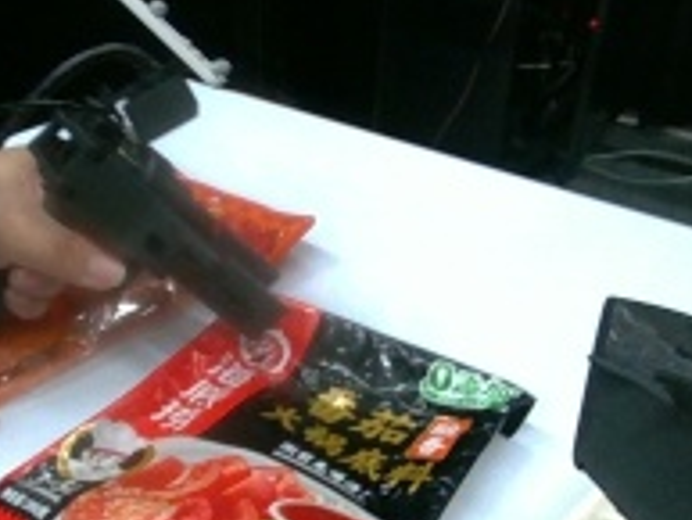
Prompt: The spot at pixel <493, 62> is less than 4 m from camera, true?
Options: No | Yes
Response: Yes

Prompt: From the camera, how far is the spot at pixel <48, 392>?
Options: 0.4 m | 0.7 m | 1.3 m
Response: 0.4 m

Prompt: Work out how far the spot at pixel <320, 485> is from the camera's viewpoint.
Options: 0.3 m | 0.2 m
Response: 0.3 m

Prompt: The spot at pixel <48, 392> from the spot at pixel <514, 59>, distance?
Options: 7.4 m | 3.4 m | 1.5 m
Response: 1.5 m

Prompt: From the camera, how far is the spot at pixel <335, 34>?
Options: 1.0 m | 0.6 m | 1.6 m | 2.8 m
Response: 1.6 m

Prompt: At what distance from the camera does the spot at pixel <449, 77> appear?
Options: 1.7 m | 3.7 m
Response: 1.7 m

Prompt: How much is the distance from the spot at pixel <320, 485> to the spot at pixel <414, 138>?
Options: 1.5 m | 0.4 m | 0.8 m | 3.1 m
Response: 1.5 m

